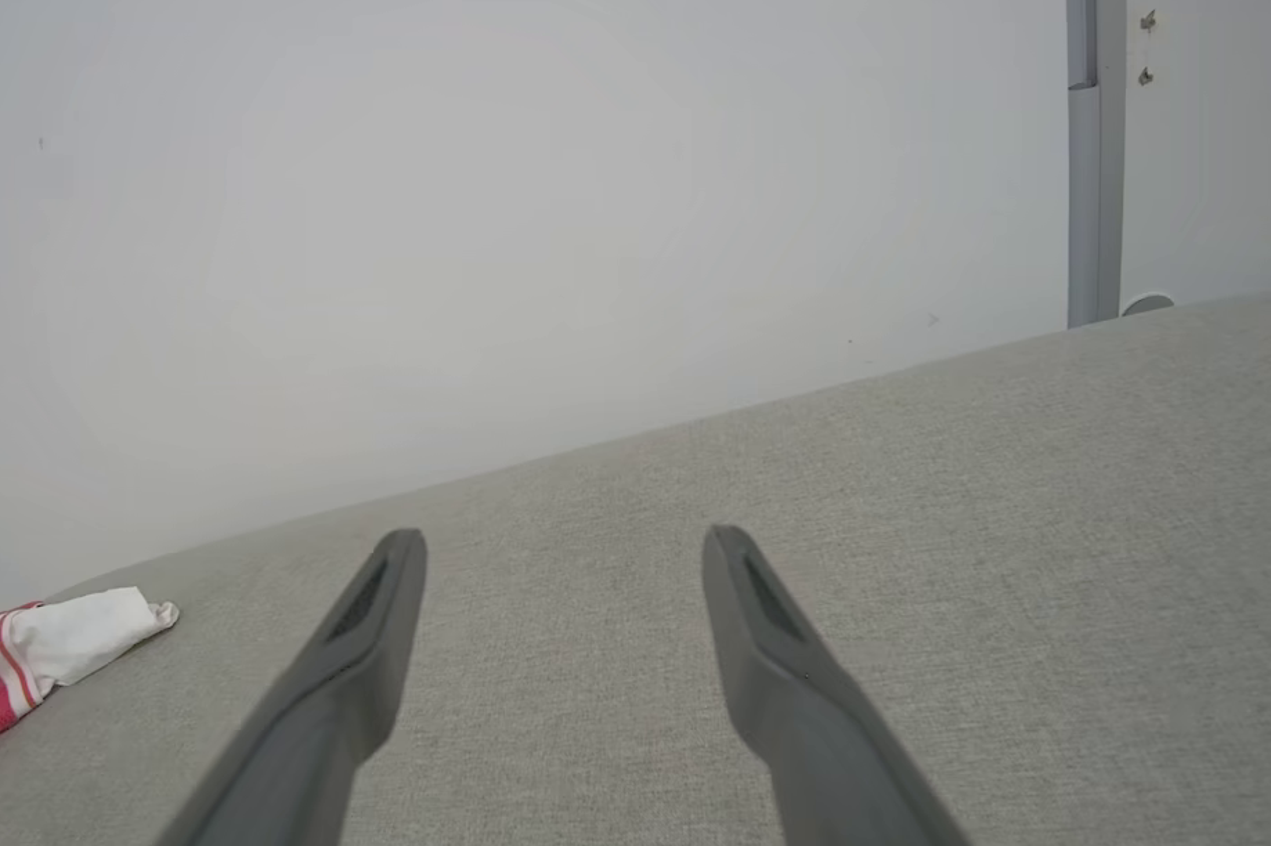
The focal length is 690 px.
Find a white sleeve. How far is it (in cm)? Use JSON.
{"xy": [68, 636], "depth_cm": 44.2}
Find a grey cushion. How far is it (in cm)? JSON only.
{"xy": [1087, 523], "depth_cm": 26.9}
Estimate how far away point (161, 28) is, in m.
0.522
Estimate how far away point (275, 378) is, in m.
0.665
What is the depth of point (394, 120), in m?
0.537
